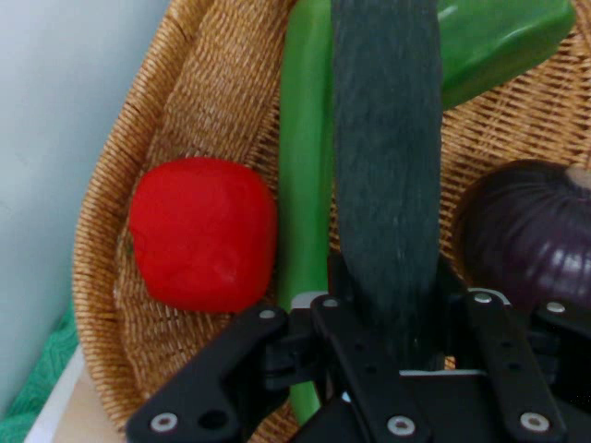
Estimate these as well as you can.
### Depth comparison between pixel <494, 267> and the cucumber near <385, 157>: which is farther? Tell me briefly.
Probably pixel <494, 267>.

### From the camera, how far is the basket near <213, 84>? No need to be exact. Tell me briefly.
Approximately 31cm.

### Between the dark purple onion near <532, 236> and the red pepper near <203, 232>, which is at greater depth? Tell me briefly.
The red pepper is the farther one.

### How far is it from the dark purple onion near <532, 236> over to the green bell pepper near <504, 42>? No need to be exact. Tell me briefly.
I'd say 10cm.

